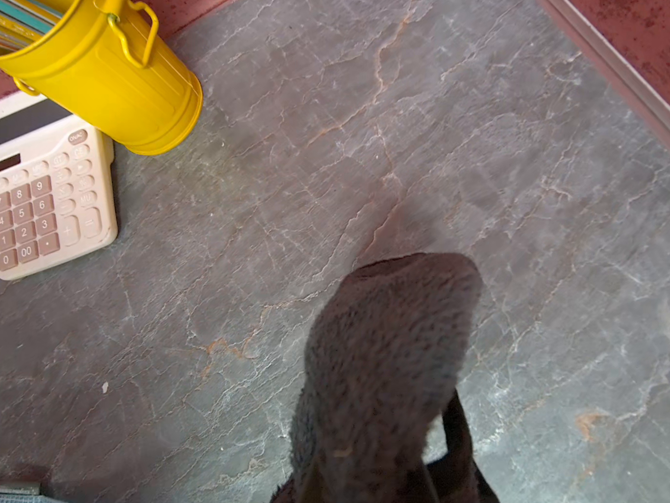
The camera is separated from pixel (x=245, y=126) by 312mm.
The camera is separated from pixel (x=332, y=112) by 290mm.
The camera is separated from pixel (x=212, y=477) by 246mm.
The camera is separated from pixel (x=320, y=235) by 266mm.
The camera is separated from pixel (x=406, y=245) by 244mm.
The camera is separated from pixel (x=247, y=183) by 297mm.
